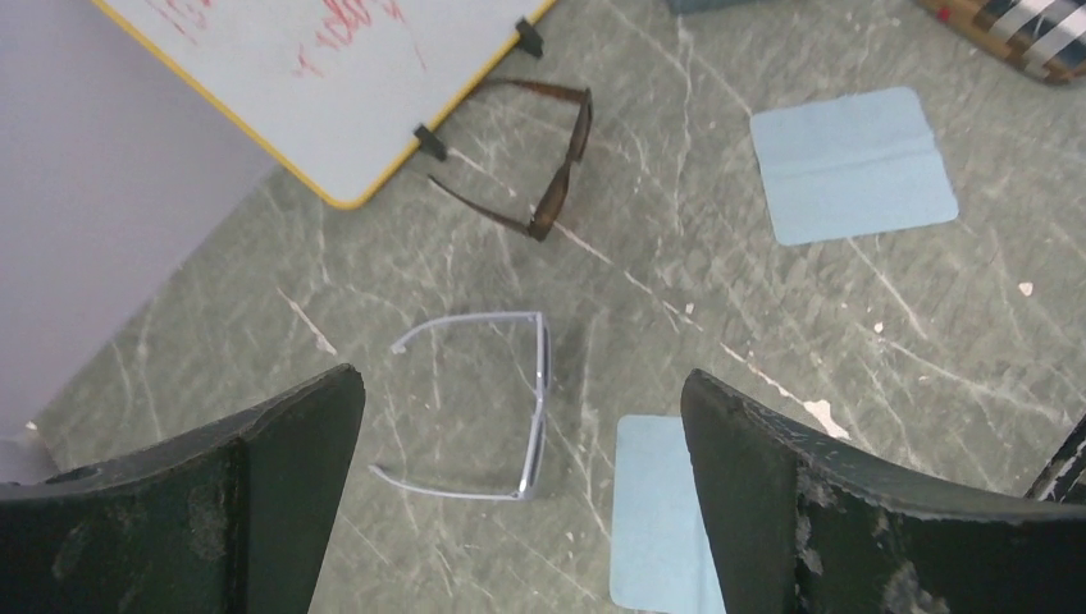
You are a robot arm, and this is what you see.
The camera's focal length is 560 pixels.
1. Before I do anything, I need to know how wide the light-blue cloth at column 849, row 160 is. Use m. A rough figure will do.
The light-blue cloth at column 849, row 160: about 0.14 m.
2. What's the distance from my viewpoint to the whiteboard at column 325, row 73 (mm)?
It's roughly 492 mm from the lens.
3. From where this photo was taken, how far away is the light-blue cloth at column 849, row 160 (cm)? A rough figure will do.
Estimated at 47 cm.
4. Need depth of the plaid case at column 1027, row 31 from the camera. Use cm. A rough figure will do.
44 cm or so.
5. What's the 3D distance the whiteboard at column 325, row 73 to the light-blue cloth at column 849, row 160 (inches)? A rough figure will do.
They're about 18 in apart.
